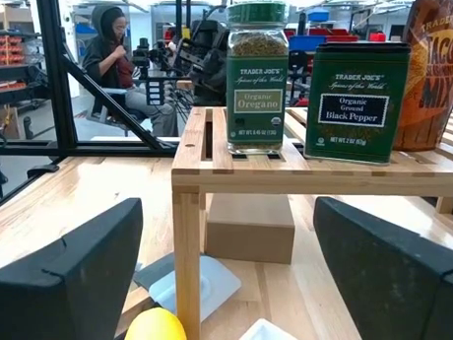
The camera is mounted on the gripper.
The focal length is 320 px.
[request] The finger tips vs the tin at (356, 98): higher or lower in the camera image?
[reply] lower
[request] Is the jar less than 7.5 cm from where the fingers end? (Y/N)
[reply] N
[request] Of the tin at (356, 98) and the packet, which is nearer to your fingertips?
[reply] the tin
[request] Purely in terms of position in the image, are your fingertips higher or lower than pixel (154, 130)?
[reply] lower
